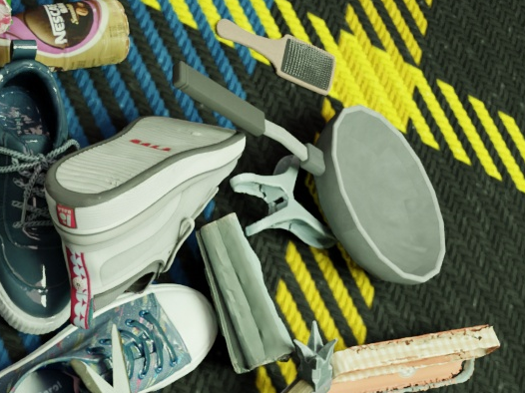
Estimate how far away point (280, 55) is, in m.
0.921
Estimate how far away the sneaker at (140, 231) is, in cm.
76.5
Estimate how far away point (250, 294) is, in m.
0.752
